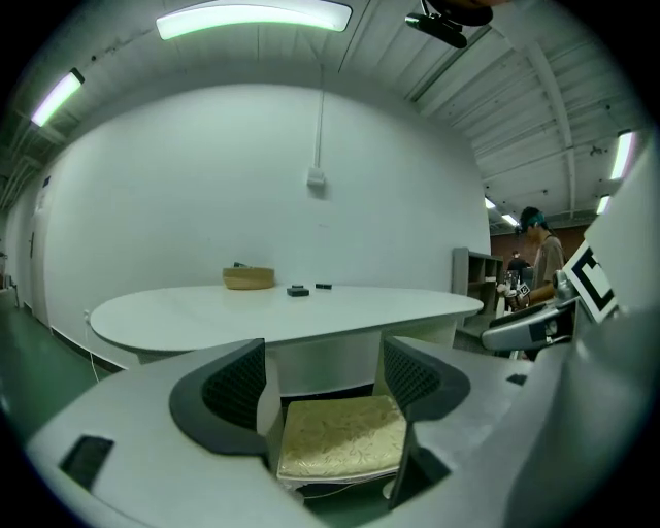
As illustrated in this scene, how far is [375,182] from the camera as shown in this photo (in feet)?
3.013

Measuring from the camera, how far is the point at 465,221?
1.199 metres

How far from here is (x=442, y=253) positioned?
3.531ft

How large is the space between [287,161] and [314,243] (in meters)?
0.502

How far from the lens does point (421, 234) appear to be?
1011 mm

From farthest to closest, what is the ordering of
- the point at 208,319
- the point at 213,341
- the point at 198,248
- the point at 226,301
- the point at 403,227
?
1. the point at 403,227
2. the point at 198,248
3. the point at 226,301
4. the point at 208,319
5. the point at 213,341

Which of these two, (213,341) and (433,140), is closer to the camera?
(213,341)

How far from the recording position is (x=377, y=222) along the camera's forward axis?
0.912 m

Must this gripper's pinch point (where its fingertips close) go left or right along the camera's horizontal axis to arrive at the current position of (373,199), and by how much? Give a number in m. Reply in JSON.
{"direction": "right", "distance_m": 0.260}

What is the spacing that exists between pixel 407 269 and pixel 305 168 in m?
0.890

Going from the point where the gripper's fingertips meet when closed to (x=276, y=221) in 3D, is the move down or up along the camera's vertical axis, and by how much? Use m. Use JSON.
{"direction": "up", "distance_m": 0.269}

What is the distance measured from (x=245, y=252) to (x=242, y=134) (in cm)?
72.3

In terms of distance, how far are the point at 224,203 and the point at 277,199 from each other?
0.927 ft

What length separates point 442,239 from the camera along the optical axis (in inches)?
42.54

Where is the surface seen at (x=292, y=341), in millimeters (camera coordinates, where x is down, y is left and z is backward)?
(121, 59, -222)

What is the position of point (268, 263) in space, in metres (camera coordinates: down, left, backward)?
(0.000, 0.307, -0.741)

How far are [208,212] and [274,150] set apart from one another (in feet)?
1.659

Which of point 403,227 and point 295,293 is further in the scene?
point 403,227

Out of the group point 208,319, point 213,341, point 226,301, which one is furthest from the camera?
point 226,301

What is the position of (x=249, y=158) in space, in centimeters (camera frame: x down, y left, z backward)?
(-58.7, 45.4, -71.3)

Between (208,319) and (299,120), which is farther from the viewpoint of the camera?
(299,120)

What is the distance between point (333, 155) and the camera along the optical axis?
846mm

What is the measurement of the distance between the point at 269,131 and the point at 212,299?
97.3cm

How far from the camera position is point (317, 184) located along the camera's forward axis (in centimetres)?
79.3

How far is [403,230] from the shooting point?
96.5 centimetres

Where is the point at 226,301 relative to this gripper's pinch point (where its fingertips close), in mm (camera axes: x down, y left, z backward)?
(57, 307, -283)

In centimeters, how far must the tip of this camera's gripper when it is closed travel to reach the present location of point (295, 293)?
43.3
